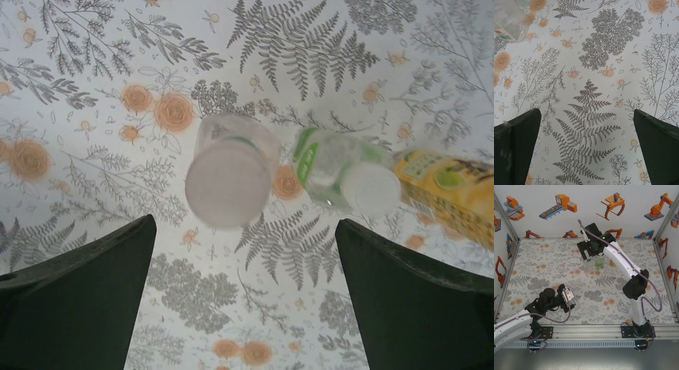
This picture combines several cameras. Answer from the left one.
Q: How far left or right of the fingertips is the whitish cap seen at (227, 183) (inches)? Format: JSON Count left as positive.
A: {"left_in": 0.3}
Q: So is the amber-yellow bottle seen at (448, 185) left of the fingers, or right of them? Format: JSON
A: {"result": "right"}
Q: How far ahead of your fingertips is the green bottle seen at (324, 164), counting only the way the gripper faces (inches)? Format: JSON
A: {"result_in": 3.0}
Q: Determine how far the end effector tips are from the white cap seen at (372, 189). Use inches. Format: JSON
A: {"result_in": 3.5}
Q: For the next grasp on the green bottle seen at (324, 164), shift left or shift right? Format: JSON
A: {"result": "right"}
Q: How far does the arm still need to advance before the fingertips are even with the amber-yellow bottle seen at (448, 185) (inches)? Format: JSON
A: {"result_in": 3.0}
Q: Along the viewing direction, how far away is the whitish cap seen at (227, 183) (inches)? Format: JSON
A: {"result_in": 5.3}
